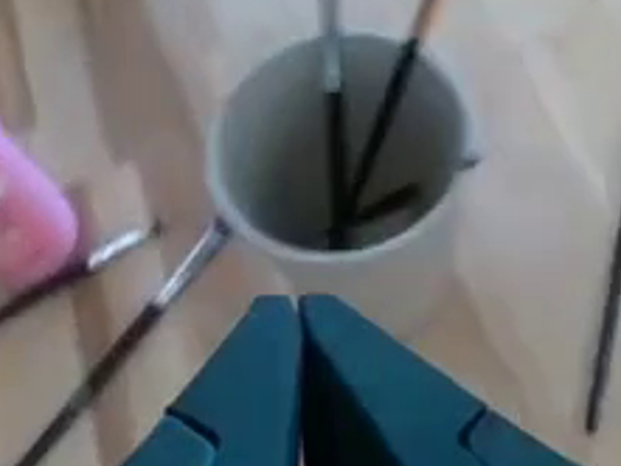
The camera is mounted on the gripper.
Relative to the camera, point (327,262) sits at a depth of 26.5 cm.
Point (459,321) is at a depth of 36.5 cm.
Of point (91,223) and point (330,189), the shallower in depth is point (330,189).
